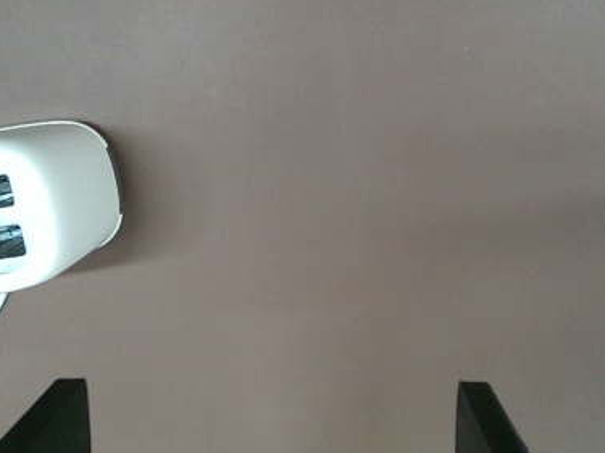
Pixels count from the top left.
Q: Please give distance of the surface at <210, 144> from the surface at <116, 137>.
A: 98 millimetres
Q: In this picture, how far from the camera is the surface at <210, 144>?
A: 644 millimetres
Q: How far apart are the surface at <429, 4> and the surface at <16, 445> in real space, point to point?
A: 574 millimetres
Q: Say which is nearer to the lens: the surface at <383, 132> or the surface at <16, 445>.
A: the surface at <16, 445>
Q: From where this photo was taken, how far away is the surface at <37, 28>?
A: 622 millimetres
